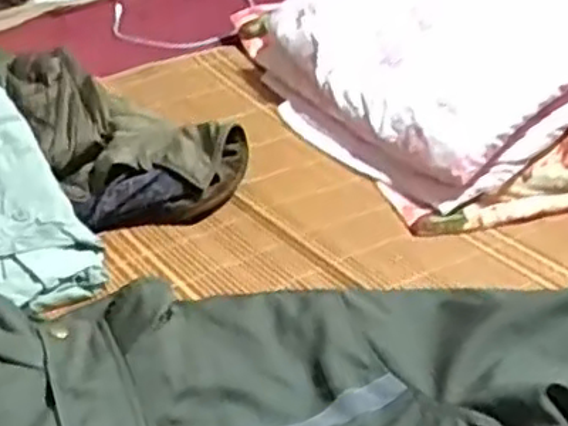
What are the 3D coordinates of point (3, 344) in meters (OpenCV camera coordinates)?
(-0.219, 0.103, 0.648)

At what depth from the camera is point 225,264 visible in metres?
0.88

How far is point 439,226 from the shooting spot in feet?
3.06

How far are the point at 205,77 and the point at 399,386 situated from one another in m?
0.68

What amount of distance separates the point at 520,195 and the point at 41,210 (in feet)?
1.73

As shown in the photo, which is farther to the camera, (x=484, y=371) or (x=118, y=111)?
(x=118, y=111)

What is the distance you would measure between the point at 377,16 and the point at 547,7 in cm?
22.0

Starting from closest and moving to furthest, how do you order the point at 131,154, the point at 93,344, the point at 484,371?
the point at 484,371
the point at 93,344
the point at 131,154

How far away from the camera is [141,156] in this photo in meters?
0.96

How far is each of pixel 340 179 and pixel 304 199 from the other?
65 mm

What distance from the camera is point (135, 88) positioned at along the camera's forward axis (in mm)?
1214

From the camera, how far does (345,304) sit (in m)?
0.73

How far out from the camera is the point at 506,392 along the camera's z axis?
586 millimetres

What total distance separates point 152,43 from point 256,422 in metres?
0.96

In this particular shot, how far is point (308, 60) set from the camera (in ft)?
3.78

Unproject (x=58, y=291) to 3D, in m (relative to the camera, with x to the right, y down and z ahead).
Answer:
(-0.215, 0.076, 0.798)

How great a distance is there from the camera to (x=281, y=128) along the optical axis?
1.14 m

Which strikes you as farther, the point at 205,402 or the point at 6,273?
the point at 6,273

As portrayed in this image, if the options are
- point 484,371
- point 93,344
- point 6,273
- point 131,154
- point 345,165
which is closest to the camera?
point 484,371

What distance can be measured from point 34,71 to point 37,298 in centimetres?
36.8

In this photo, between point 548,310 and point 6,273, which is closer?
point 548,310

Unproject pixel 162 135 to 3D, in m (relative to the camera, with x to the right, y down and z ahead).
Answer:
(-0.140, -0.089, 0.979)

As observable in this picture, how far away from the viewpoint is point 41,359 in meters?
0.65
